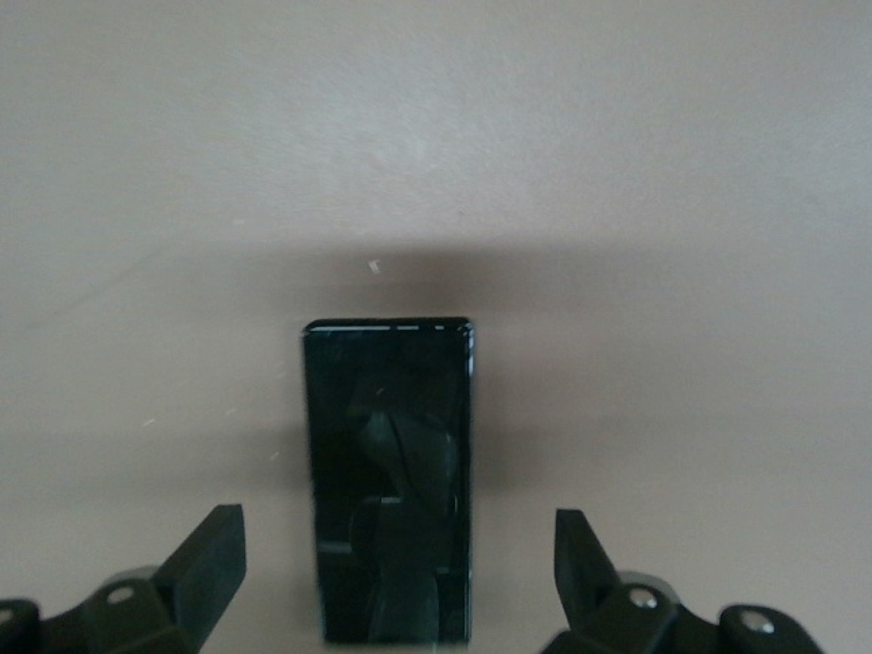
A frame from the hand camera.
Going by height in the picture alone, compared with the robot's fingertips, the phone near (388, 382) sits higher.
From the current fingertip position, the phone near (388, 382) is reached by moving 9 millimeters left, 33 millimeters up and 53 millimeters forward.
